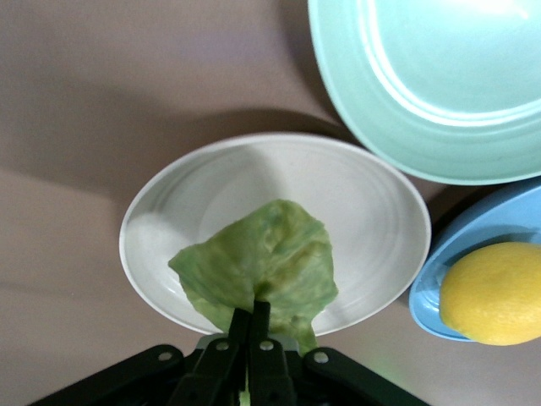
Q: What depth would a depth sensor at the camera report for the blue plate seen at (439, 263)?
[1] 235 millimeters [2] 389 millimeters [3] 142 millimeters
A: [1]
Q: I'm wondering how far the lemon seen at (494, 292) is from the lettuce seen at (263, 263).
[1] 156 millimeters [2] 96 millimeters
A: [1]
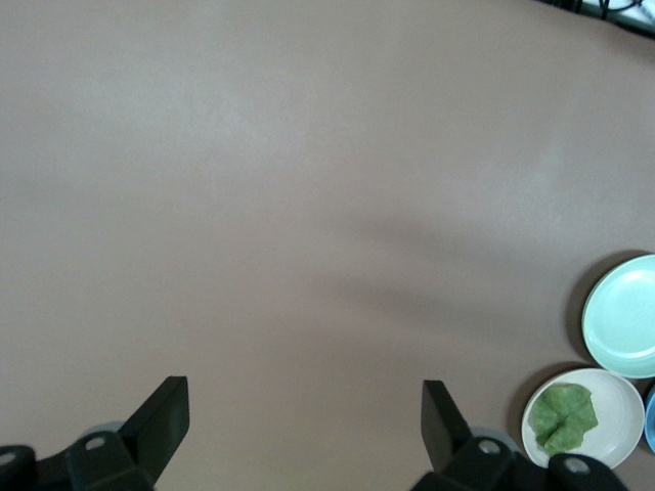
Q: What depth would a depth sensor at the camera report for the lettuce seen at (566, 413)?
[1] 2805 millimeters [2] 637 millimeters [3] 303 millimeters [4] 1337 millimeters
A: [2]
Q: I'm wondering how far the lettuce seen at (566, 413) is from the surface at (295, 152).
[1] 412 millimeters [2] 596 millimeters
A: [2]
